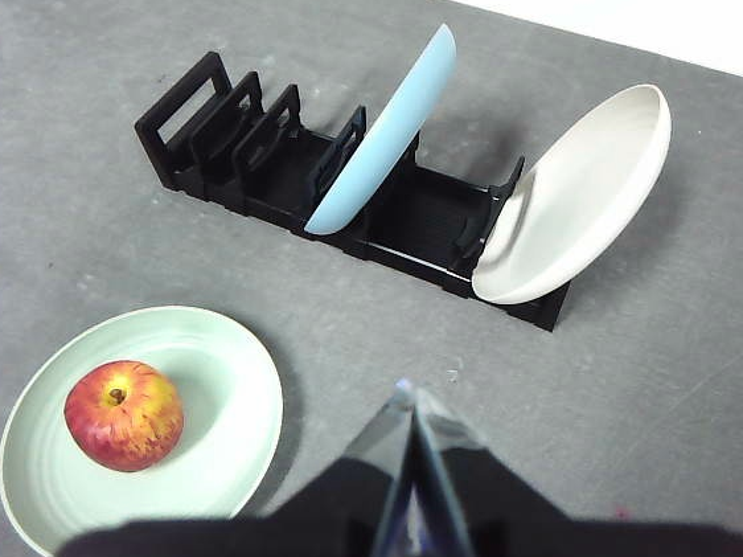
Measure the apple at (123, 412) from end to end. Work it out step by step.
Real size ≈ 7.6 cm
Endpoints: (93, 371), (159, 460)
Apparent size = √((159 - 93)² + (460 - 371)²) = 111 px
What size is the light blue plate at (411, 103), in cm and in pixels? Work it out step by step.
Real size ≈ 17.3 cm
Endpoints: (322, 233), (454, 41)
Apparent size = √((454 - 322)² + (233 - 41)²) = 233 px
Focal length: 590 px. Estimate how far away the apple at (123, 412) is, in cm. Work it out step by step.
Depth = focal length × real size / apparent size = 590 × 7.6 / 111 = 40.4 cm
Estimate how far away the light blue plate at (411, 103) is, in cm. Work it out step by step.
Depth = focal length × real size / apparent size = 590 × 17.3 / 233 = 43.8 cm
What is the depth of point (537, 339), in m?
0.504
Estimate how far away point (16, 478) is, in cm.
41.3
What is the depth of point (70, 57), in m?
0.701
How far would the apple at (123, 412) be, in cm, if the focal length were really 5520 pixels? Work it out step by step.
Depth = focal length × real size / apparent size = 5520 × 7.6 / 111 = 377.9 cm
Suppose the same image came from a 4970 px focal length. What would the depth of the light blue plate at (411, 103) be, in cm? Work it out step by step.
Depth = focal length × real size / apparent size = 4970 × 17.3 / 233 = 369.0 cm
